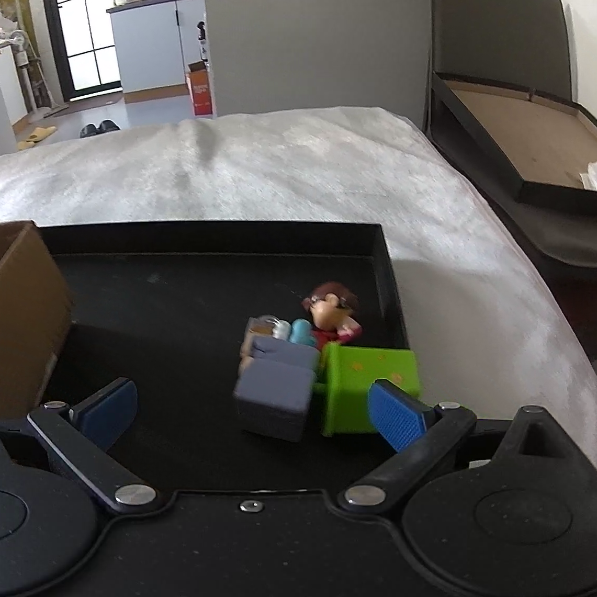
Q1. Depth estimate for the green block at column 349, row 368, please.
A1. It's about 191 mm away.

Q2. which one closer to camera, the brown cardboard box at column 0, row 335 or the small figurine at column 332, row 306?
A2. The nearer one is the brown cardboard box.

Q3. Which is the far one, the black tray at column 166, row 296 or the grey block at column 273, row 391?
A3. The black tray is farther.

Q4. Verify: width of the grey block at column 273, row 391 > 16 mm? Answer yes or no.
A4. yes

